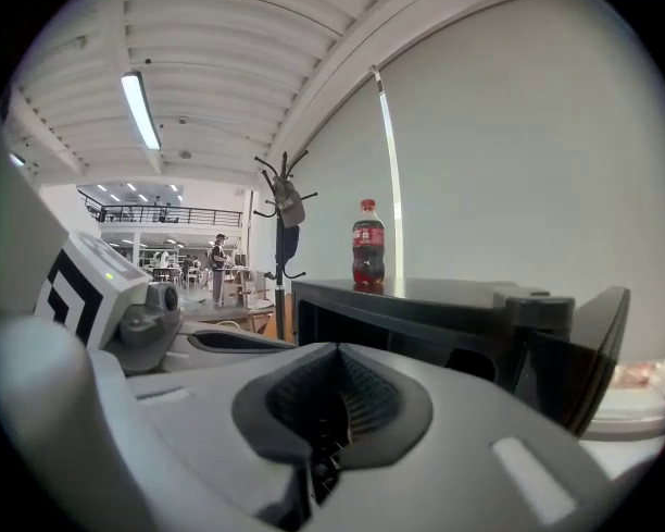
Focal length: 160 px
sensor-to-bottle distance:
284 millimetres
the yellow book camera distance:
not visible
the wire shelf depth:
wire shelf not visible
